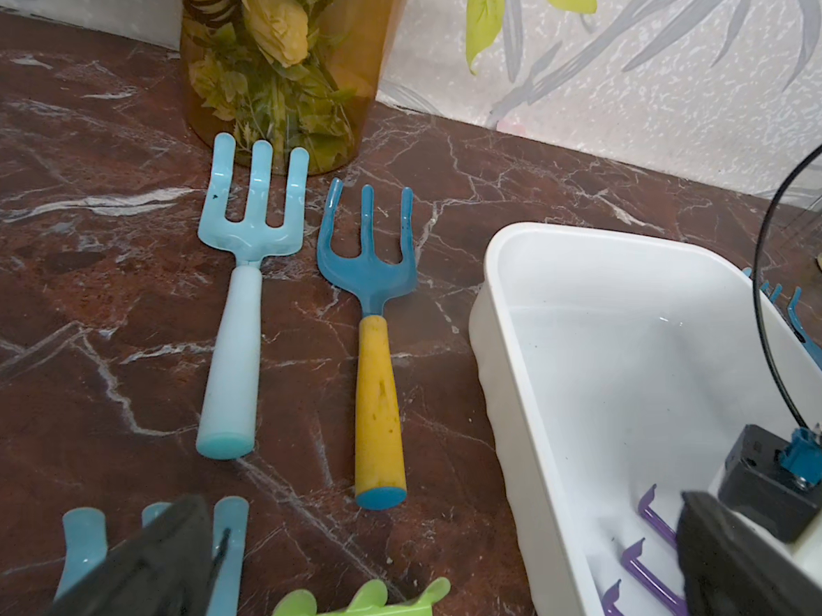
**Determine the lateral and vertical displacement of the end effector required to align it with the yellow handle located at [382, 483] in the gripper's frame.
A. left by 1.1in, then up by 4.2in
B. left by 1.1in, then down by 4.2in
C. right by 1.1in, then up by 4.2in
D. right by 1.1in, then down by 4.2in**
B.

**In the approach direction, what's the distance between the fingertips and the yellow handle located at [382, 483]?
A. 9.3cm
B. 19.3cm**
A.

